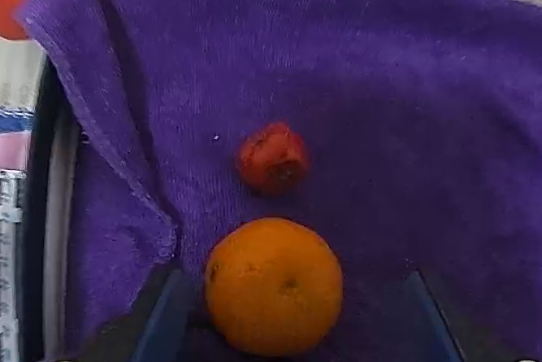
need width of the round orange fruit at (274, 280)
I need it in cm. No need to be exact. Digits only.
4

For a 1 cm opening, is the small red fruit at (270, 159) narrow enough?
Nope

